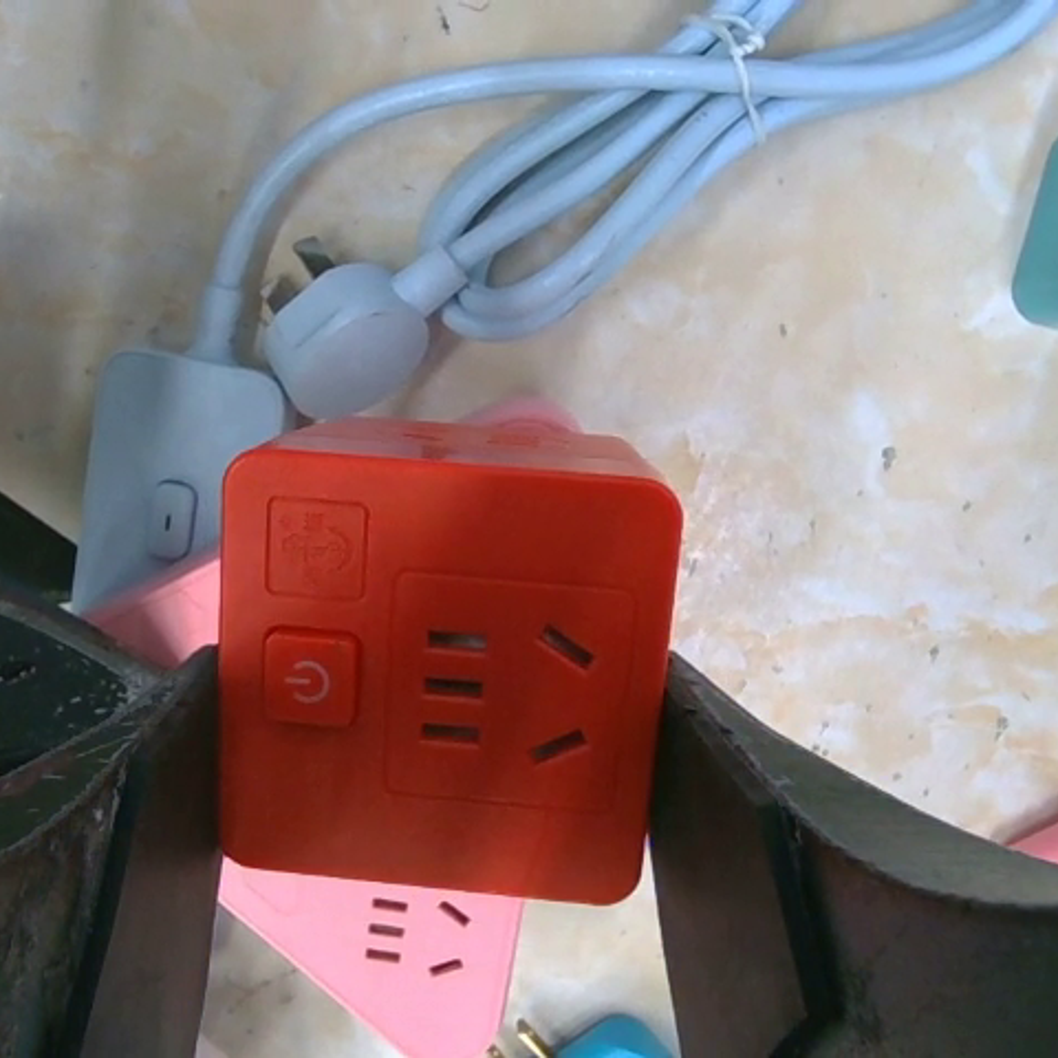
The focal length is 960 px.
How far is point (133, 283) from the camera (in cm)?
24.0
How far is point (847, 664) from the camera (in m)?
0.26
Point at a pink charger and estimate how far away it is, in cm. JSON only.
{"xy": [408, 948], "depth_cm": 20.8}
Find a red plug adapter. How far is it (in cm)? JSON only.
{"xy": [452, 552], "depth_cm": 11.8}
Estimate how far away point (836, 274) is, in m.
0.24
